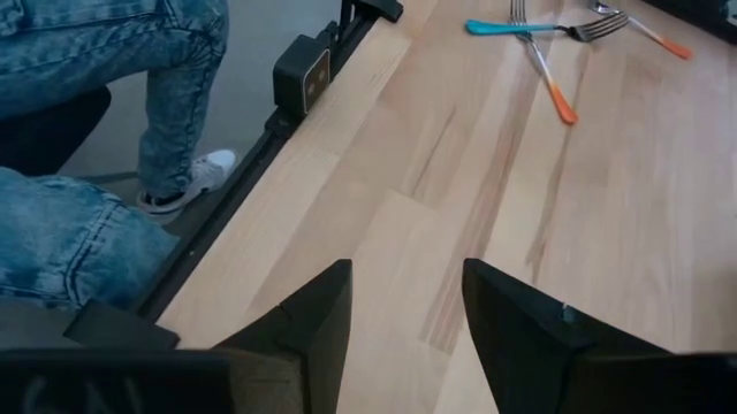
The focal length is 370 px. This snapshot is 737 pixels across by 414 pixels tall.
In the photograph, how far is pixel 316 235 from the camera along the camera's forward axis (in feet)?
0.93

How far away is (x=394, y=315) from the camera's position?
0.27 meters

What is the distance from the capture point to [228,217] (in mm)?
275

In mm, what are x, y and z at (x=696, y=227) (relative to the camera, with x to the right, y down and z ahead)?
(312, 17, 358)

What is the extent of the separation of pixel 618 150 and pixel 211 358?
446 millimetres

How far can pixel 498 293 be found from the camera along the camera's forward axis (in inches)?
3.24

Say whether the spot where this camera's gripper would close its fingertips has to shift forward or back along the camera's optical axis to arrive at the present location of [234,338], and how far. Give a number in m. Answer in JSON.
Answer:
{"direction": "back", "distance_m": 0.047}

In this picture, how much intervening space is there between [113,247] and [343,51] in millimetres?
263

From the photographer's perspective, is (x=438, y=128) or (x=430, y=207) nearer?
(x=430, y=207)

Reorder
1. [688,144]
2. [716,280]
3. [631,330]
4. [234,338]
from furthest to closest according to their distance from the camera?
[688,144] > [716,280] > [631,330] > [234,338]

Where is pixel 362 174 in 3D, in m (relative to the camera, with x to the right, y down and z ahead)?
(-0.008, -0.029, 0.313)

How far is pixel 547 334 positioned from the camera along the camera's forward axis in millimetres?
65

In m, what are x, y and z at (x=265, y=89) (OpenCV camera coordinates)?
(-0.374, -0.422, 1.314)

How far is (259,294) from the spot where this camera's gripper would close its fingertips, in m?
0.17

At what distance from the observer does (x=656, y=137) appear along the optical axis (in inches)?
15.87

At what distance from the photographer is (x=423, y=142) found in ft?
1.11

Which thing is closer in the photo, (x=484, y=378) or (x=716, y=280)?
(x=484, y=378)

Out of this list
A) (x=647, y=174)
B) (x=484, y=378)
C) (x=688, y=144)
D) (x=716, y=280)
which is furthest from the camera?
(x=688, y=144)

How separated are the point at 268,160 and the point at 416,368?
0.19 m

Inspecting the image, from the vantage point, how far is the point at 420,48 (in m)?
0.39

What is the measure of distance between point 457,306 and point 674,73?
0.43 m

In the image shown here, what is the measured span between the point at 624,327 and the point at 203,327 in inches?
12.47

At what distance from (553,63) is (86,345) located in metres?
0.49

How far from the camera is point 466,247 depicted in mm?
302

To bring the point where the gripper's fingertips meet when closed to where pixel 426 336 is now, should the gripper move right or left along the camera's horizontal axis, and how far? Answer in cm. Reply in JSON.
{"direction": "right", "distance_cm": 2.8}

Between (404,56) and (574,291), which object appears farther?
(404,56)

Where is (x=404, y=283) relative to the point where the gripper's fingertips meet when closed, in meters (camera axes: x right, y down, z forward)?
(0.014, 0.037, 0.170)
